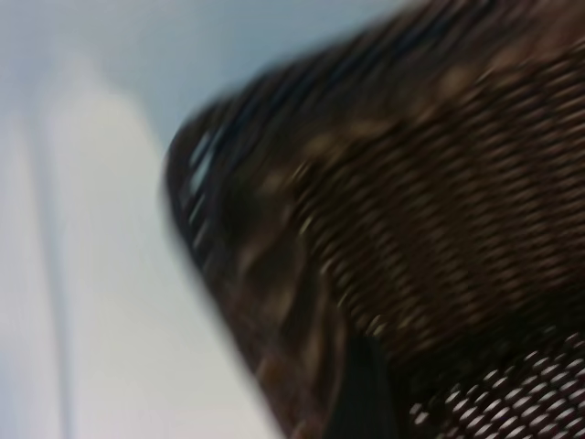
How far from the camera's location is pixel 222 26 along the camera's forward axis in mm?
172

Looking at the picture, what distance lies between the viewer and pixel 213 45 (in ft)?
0.57

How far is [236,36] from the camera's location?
0.568 ft

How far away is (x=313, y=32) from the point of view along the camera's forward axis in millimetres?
174

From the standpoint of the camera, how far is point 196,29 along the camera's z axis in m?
0.17

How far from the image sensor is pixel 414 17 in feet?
0.57

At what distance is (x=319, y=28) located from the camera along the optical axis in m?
0.17

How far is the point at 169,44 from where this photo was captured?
17.4 cm

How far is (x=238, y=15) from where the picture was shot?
6.74 inches
